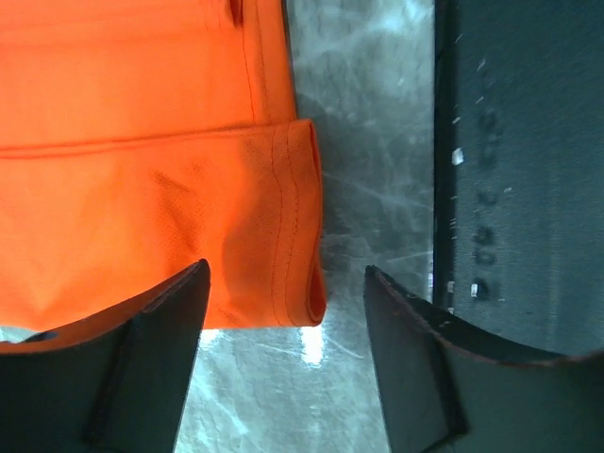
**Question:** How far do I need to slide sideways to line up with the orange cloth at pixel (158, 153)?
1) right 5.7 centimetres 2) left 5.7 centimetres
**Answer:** 2

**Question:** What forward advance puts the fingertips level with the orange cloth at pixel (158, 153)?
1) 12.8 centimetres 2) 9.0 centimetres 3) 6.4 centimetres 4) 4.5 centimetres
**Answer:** 4

